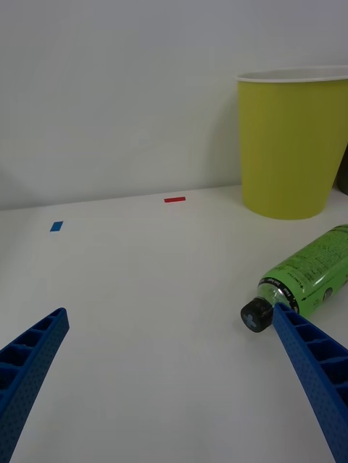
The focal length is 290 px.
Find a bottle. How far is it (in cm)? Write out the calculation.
Position in the image: (312, 275)
Edge pixels: (286, 259), (317, 306)
Apparent size = √((317 − 286)² + (306 − 259)²) = 56 px
True size ≈ 5.9 cm
Depth = focal length × true size / apparent size = 290 × 5.9 / 56 = 30.6 cm
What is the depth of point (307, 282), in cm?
30.0
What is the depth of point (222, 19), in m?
0.495
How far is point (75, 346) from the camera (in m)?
0.319
